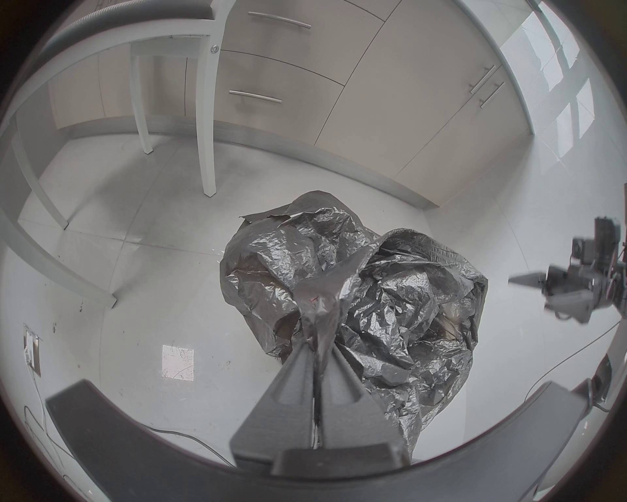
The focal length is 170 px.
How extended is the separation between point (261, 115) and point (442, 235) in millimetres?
1018

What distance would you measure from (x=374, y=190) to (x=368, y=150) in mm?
257

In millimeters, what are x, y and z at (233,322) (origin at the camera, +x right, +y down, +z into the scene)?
(-166, 149, 318)

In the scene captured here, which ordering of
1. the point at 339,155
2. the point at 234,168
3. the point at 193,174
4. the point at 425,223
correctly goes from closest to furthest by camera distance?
1. the point at 193,174
2. the point at 234,168
3. the point at 339,155
4. the point at 425,223

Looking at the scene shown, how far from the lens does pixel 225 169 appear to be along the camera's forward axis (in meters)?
0.48

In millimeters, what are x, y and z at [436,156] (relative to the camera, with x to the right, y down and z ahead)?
(503, -384, 543)

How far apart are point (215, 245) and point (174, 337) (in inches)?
8.73

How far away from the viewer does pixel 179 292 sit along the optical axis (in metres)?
0.29

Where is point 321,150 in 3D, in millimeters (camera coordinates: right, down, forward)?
(32, -390, 601)

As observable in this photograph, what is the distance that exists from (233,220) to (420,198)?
939 mm

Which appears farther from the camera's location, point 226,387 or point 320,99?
point 320,99

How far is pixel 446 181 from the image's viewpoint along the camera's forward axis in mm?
652

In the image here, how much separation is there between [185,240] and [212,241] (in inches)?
2.62

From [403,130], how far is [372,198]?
1.065ft

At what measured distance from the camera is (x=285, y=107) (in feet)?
1.34

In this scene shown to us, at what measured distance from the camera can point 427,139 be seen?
1.583 feet

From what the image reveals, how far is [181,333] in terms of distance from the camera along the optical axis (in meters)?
0.26

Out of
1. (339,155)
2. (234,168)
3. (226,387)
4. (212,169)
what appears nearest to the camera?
(226,387)

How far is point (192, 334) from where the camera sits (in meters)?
0.27

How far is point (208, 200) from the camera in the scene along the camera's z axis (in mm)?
412

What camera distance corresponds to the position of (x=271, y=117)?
17.04 inches
